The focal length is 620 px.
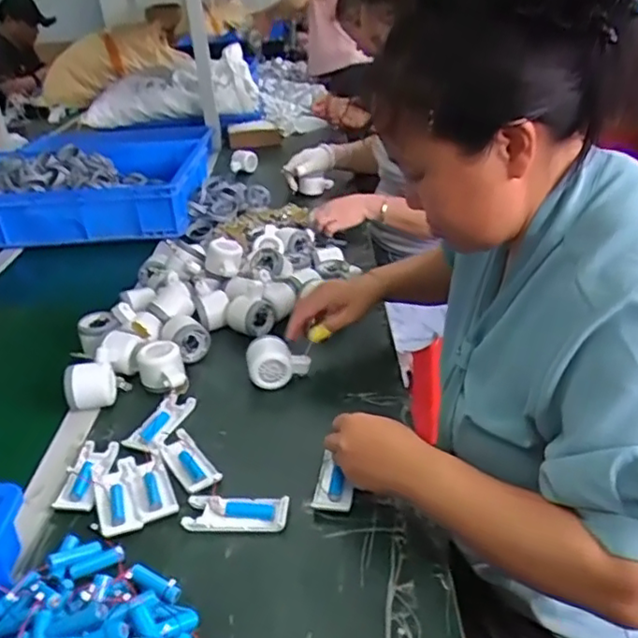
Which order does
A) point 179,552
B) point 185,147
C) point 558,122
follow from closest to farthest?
point 558,122 → point 179,552 → point 185,147

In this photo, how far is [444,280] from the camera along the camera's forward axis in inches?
34.80

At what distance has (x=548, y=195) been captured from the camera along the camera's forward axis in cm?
57.5

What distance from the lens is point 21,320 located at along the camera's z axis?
120.5cm

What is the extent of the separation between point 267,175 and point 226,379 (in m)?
1.460

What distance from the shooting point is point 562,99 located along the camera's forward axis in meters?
0.519

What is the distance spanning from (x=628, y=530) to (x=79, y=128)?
231.0cm

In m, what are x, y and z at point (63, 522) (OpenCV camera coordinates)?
(-0.271, 0.216, 0.659)

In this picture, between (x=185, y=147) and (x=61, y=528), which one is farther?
(x=185, y=147)

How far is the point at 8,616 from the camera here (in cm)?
51.7

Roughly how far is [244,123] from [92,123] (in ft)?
1.942

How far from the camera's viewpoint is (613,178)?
1.847 ft

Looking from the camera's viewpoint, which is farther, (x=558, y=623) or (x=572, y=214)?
(x=558, y=623)

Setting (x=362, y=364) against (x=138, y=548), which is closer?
(x=138, y=548)

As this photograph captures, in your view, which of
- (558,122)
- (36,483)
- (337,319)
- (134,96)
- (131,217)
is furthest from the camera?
(134,96)

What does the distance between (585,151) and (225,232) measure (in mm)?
969

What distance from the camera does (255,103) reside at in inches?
95.95

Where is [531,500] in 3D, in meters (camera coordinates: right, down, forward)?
(0.183, 0.156, 0.535)

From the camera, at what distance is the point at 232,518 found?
642mm

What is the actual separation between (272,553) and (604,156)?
48.8 cm

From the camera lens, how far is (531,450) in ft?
1.964

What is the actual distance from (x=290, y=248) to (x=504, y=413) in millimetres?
680

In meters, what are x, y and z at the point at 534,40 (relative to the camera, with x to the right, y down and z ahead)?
(0.166, -0.214, 0.478)
